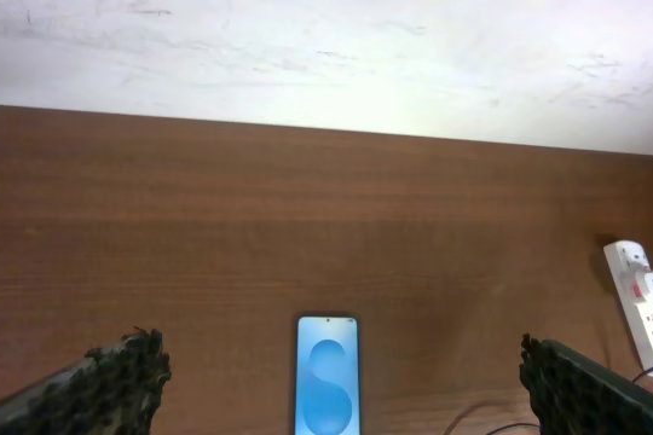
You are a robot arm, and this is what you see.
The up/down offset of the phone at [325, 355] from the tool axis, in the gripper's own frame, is 0.275 meters down.
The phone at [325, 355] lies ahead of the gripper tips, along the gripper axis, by 0.272 meters.
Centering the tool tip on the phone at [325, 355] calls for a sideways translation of 0.031 meters to the left.
